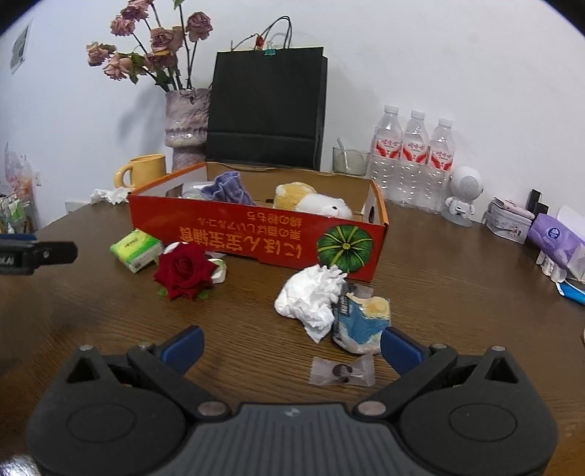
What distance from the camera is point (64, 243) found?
16.7 cm

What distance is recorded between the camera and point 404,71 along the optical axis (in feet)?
1.567

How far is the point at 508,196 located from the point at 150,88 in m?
1.098

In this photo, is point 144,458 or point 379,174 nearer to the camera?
point 144,458

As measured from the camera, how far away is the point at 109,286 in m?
0.257

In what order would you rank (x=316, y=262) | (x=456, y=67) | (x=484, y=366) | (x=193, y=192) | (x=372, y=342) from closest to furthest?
(x=484, y=366), (x=372, y=342), (x=316, y=262), (x=193, y=192), (x=456, y=67)

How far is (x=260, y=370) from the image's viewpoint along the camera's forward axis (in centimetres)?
19.2

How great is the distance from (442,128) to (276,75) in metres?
0.381

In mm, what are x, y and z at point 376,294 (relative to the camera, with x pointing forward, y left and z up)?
(287, -91, -34)

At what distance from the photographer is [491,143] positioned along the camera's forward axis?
1.600ft

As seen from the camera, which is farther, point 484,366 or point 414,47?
point 414,47

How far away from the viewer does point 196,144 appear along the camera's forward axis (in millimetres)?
593

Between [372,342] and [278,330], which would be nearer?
[372,342]

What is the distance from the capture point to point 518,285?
32.5cm

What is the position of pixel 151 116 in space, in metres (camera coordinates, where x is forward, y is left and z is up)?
(0.693, 0.451, 0.470)

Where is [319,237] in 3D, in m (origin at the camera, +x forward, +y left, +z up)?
(0.287, -0.028, 0.028)

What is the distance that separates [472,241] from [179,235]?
1.712ft

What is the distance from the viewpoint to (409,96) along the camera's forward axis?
505 mm

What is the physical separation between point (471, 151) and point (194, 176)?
0.630 meters

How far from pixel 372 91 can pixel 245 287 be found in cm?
54.5

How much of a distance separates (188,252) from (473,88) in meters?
0.692

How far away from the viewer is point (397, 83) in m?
0.497

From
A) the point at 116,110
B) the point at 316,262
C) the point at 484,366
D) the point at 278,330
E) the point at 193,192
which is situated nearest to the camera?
the point at 484,366
